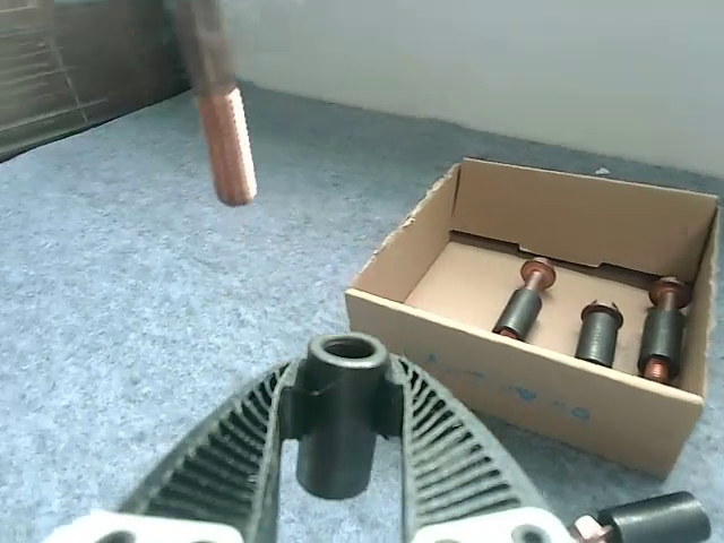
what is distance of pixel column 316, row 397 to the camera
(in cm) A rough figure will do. About 11 cm.
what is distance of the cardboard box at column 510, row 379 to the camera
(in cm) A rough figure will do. About 22 cm.
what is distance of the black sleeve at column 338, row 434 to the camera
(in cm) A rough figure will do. About 12 cm.
